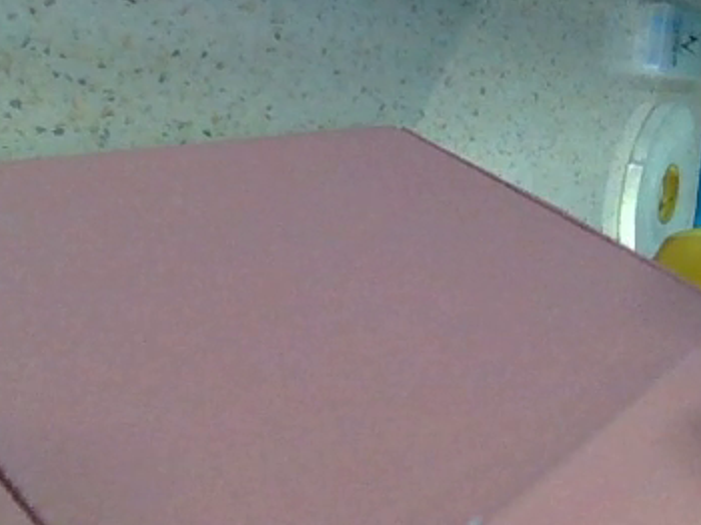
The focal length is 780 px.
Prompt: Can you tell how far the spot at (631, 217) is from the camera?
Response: about 48.9 centimeters

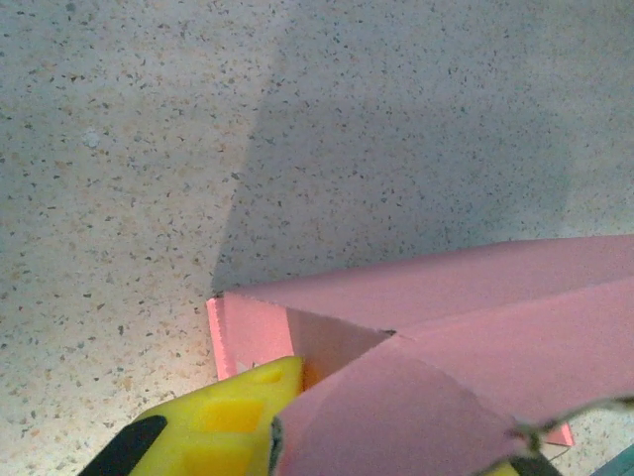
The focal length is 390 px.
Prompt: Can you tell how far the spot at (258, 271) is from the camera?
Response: about 21.2 centimeters

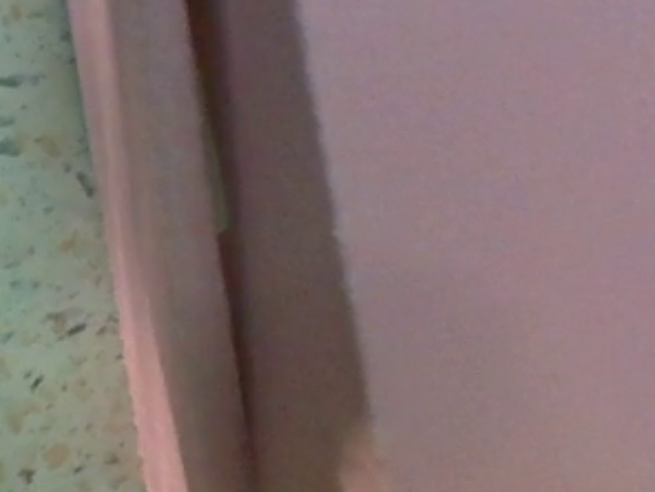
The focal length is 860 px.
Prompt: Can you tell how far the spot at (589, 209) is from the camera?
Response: about 10.0 centimeters

